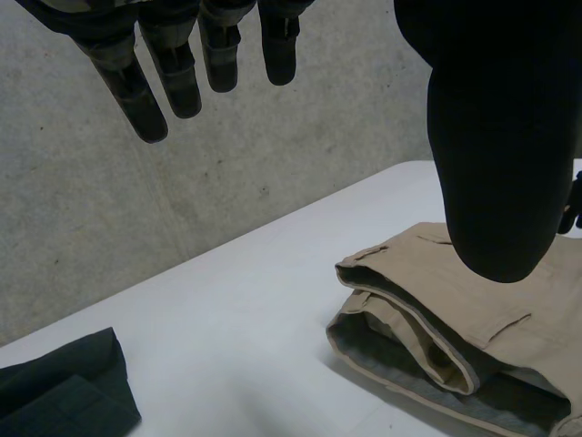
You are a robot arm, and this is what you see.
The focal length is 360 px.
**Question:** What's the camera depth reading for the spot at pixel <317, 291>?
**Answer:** around 47.3cm

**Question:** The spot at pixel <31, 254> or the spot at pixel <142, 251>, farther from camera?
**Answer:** the spot at pixel <142, 251>

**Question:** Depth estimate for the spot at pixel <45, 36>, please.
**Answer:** around 57.0cm

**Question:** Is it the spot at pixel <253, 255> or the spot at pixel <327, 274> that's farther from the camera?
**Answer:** the spot at pixel <253, 255>

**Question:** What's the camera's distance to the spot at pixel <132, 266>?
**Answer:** around 69.0cm

